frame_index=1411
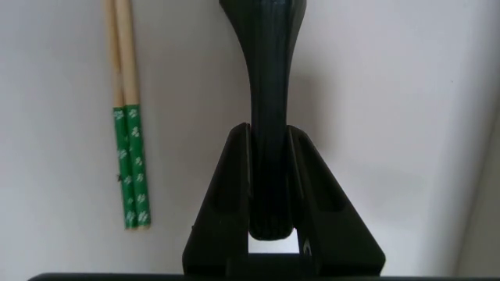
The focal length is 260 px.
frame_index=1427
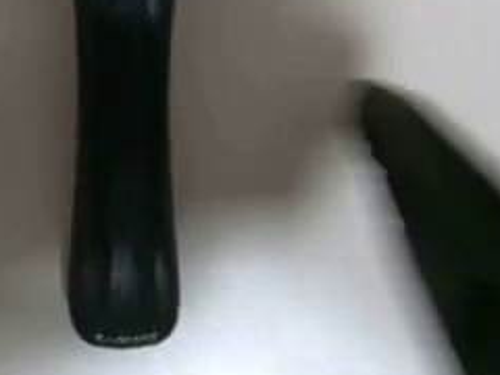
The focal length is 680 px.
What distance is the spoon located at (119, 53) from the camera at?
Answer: 11.6 cm
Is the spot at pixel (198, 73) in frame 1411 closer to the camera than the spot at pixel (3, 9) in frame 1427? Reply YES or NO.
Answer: NO
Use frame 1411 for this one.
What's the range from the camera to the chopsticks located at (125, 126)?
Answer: 15.4 cm
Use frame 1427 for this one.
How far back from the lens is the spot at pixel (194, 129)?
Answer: 14.2 cm
